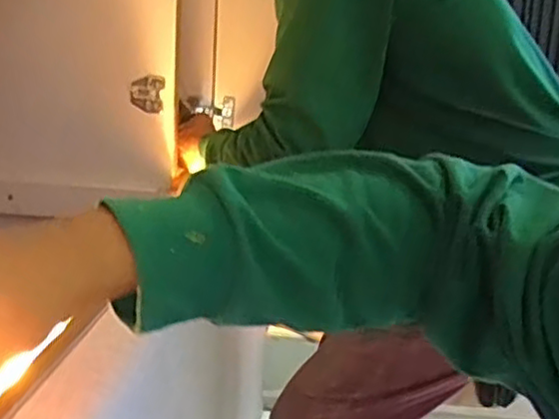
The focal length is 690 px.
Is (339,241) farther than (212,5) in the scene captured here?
No

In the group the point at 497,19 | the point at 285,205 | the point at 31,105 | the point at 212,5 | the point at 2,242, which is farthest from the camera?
the point at 212,5

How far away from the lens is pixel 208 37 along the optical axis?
1.360 meters

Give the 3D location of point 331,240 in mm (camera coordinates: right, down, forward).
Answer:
(27, 16, 352)

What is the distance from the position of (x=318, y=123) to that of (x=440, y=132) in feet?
0.529

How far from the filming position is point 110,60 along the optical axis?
1.012 m

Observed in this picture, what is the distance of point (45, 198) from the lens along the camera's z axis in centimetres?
107.9

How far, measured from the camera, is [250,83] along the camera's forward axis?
1331 mm

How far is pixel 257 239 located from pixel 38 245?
0.101 meters

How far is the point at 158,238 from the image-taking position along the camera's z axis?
1.055ft

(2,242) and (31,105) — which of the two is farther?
(31,105)

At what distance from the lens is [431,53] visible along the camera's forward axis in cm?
91.3

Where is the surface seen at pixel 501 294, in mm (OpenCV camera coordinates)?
(114, 44, 352)

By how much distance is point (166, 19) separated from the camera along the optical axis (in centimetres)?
102.1

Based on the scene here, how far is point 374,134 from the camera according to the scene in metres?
0.898

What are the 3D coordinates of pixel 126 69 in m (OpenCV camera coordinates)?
(-0.231, -0.211, 1.032)

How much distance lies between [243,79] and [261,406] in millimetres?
915

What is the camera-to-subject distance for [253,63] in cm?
128.1

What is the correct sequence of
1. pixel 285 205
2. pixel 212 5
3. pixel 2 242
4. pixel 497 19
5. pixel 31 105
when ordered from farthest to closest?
pixel 212 5, pixel 31 105, pixel 497 19, pixel 285 205, pixel 2 242

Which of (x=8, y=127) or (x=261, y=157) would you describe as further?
(x=8, y=127)

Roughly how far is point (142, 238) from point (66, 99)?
30.36 inches

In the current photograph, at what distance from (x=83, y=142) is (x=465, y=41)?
0.578 metres

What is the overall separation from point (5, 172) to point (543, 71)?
802 millimetres
